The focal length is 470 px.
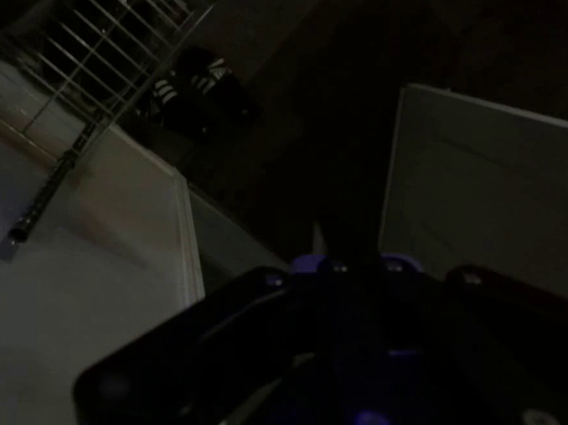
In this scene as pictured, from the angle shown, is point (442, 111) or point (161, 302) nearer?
point (161, 302)

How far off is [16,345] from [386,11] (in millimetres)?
1276

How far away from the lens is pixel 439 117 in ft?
4.089

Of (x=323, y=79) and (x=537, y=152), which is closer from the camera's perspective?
(x=537, y=152)

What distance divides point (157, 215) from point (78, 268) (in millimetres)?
371

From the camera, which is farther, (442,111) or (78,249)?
(442,111)

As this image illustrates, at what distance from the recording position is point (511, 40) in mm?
1482

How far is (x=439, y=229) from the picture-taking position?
4.234 ft

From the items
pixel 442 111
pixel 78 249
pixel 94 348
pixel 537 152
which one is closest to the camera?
pixel 94 348

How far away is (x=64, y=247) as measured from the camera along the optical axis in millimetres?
649

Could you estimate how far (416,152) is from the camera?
1354mm

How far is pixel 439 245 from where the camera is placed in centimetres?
129.9

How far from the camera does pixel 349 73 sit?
1403mm

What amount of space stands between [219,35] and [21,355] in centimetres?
104.4

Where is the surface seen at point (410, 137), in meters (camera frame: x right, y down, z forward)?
(0.360, -0.215, 1.377)

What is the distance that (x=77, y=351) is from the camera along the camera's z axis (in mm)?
501

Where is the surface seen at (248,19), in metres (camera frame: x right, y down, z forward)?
(-0.098, -0.528, 1.284)

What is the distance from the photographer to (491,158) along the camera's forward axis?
1091mm

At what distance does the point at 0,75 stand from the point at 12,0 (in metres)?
0.316

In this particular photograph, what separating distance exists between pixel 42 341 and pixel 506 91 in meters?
1.519

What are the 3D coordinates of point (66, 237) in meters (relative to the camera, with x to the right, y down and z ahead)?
(-0.317, 0.036, 0.673)

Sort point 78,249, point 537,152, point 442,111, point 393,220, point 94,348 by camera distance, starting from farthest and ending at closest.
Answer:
point 393,220
point 442,111
point 537,152
point 78,249
point 94,348

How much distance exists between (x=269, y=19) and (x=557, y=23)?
0.900 metres
